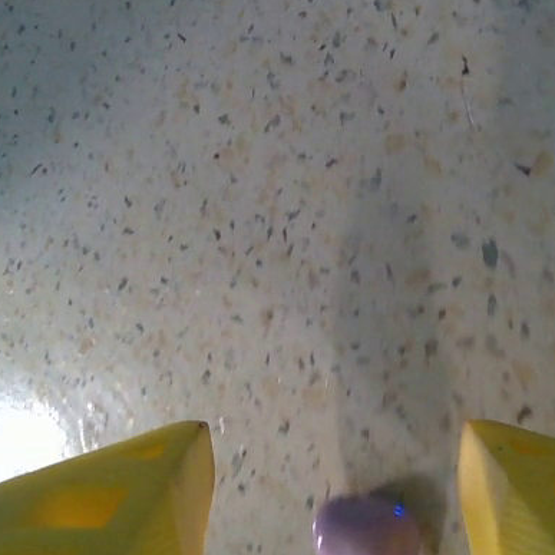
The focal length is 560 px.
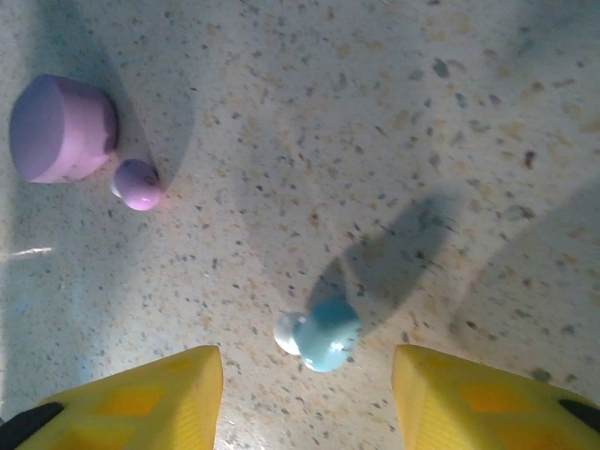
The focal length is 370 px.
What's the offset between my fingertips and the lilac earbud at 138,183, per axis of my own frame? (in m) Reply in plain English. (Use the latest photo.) The gripper-frame move from the fingertips to the lilac earbud at 138,183 is 0.065 m to the left, 0.025 m up and 0.066 m forward.
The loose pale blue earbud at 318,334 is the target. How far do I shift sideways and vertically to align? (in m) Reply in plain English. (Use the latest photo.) In the plane normal to the approach direction, the tool must move to align with the loose pale blue earbud at 318,334 by 0.004 m to the right and 0.001 m up.
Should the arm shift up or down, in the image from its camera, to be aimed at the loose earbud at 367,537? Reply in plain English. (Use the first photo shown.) Per the wrist feed, pointing the jaws at the loose earbud at 367,537 needs a move down.
